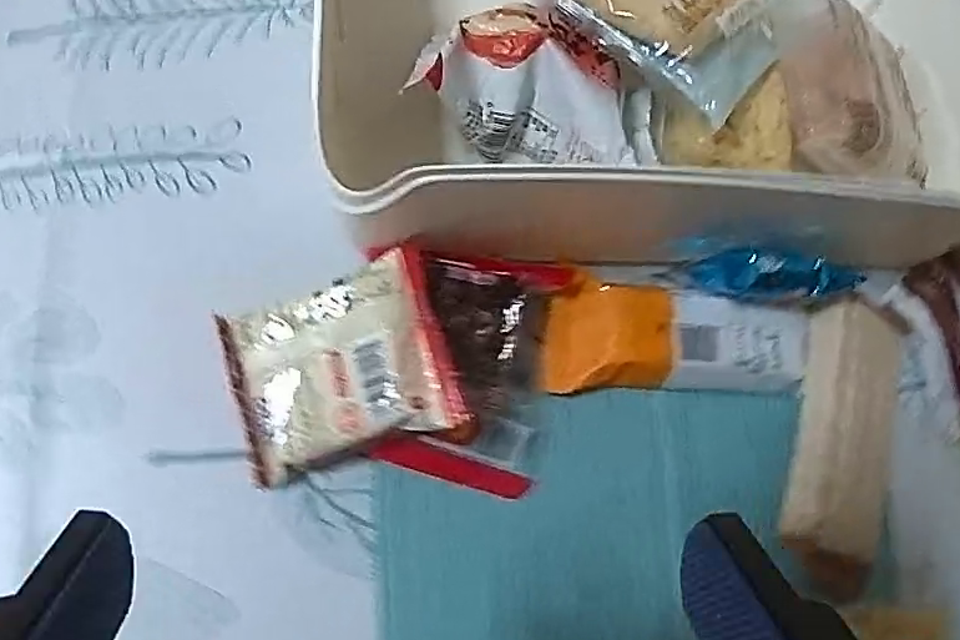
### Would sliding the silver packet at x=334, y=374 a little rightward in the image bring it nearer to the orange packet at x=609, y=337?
yes

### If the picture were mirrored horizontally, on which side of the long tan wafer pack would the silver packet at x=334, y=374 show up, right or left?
right

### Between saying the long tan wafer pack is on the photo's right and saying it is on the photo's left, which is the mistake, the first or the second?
the second

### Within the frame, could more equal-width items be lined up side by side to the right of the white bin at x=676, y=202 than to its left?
no

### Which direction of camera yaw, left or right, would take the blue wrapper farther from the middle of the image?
left

